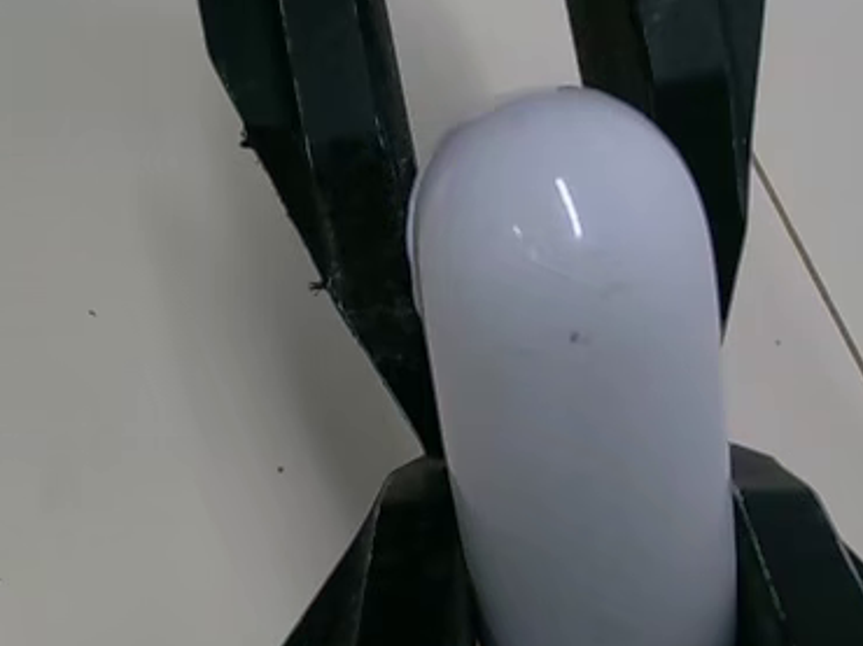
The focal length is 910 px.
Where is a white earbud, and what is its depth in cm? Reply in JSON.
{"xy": [558, 227], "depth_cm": 6.1}
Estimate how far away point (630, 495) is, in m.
0.064
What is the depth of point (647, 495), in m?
0.064
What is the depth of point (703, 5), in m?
0.080
